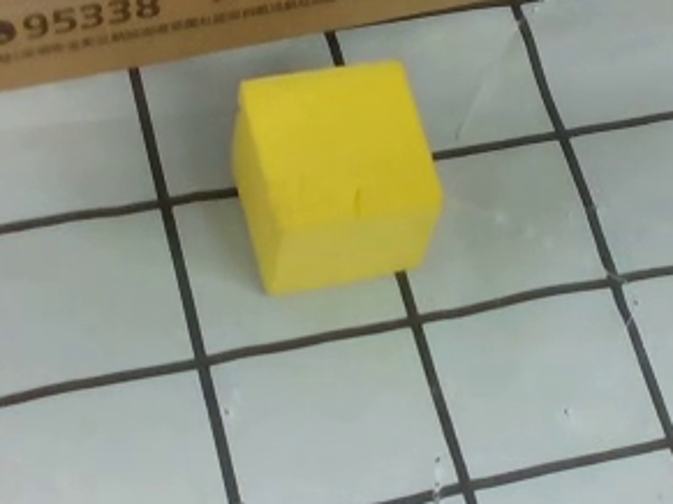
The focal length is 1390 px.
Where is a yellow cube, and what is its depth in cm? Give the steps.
Pixel: (336, 172)
Opposite edges: (315, 70), (357, 281)
Size in pixels = sqrt((357 - 315)**2 + (281 - 70)**2) = 215 px
Real size ~ 5.0 cm
Distance = focal length * real size / size in pixels = 1390 * 5.0 / 215 = 32.3 cm
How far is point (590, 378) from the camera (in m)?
0.327
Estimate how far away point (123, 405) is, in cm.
30.9
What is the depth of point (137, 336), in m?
0.317
